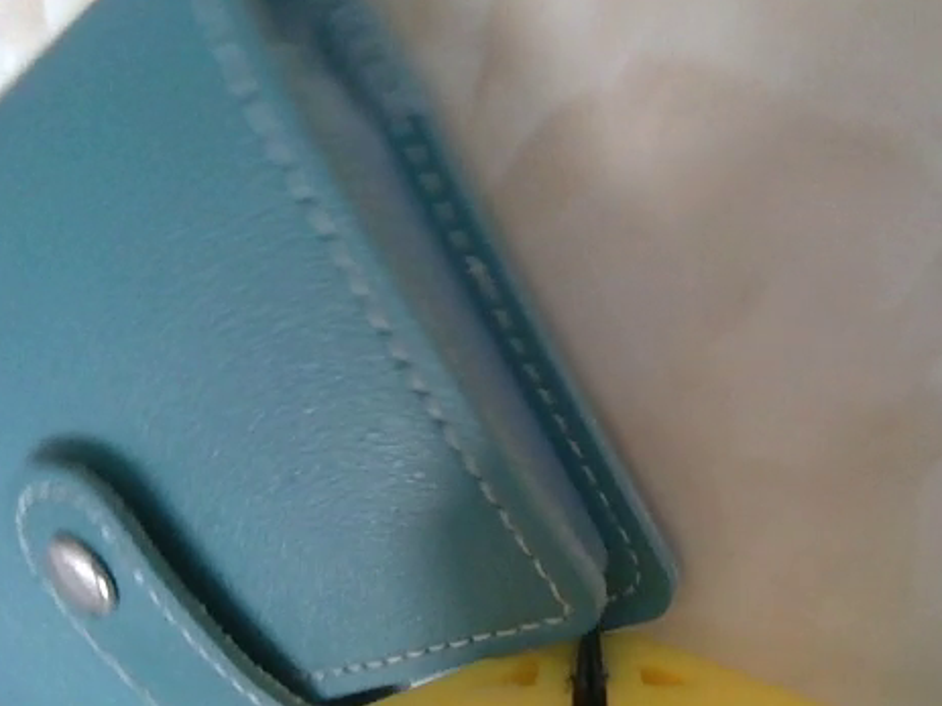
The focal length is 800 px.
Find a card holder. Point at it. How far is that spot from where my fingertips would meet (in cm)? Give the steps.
Where the fingertips would meet: at (593, 671), depth ≈ 9.3 cm
Card holder: at (202, 340), depth ≈ 7.3 cm
Forward = object depth - fingertip depth = 7.3 - 9.3 = -2.0 cm
Right of the fingertips ≈ -3.6 cm
Down from the fingertips ≈ -3.8 cm
Straight-line distance = √(forward² + right² + down²) = √((-2.0)² + (-3.6)² + (-3.8)²) = 5.6 cm
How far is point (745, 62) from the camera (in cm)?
7.0
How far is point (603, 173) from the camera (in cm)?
7.7
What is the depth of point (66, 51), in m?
0.067
